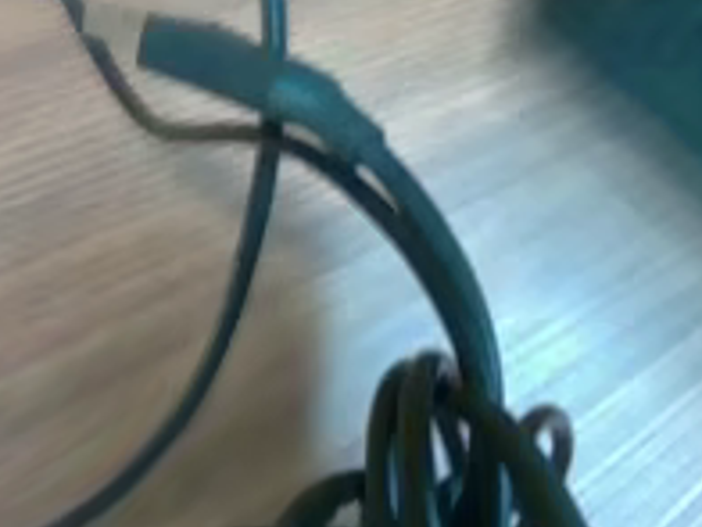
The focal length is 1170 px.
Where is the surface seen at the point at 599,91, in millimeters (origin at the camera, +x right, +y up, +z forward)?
(36, 25, 165)

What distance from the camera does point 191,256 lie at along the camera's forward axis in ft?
0.893

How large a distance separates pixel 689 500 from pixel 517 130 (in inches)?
4.54

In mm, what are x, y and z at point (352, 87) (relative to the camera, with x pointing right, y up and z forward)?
(2, 45, 310)

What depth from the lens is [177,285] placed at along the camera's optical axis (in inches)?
10.57

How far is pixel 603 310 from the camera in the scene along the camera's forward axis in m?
0.323

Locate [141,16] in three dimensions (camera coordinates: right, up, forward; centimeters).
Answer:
(-4.6, 5.7, 28.9)

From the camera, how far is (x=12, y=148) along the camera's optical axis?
0.263m

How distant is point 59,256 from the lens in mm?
259

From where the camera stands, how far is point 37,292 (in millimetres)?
254

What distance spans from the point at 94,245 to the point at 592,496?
0.136 metres

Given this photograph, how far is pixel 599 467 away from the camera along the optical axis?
0.994 ft

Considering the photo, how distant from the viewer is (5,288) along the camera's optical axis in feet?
0.825

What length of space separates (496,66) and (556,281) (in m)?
0.066

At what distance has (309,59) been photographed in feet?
1.007

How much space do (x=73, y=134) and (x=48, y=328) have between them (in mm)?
44
